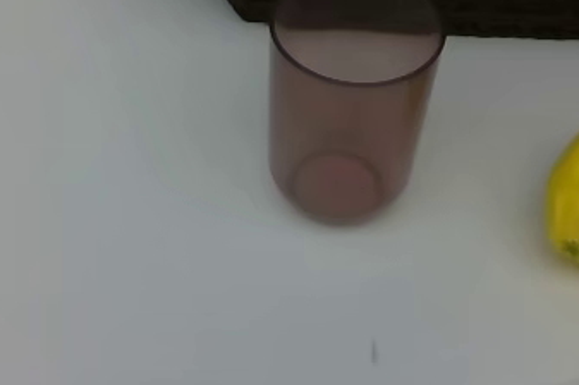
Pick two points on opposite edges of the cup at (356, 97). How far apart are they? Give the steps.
Real size ≈ 6.2 cm
Endpoints: (270, 97), (428, 97)
Size in the image = 428 − 270 = 158 px
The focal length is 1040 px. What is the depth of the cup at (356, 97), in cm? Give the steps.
Distance from the camera = focal length × real size ÷ size in the image = 1040 × 6.2 ÷ 158 = 40.8 cm
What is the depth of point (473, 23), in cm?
52.8
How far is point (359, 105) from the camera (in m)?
0.385
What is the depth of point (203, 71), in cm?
51.7
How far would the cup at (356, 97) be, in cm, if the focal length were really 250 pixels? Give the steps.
Distance from the camera = focal length × real size ÷ size in the image = 250 × 6.2 ÷ 158 = 9.8 cm
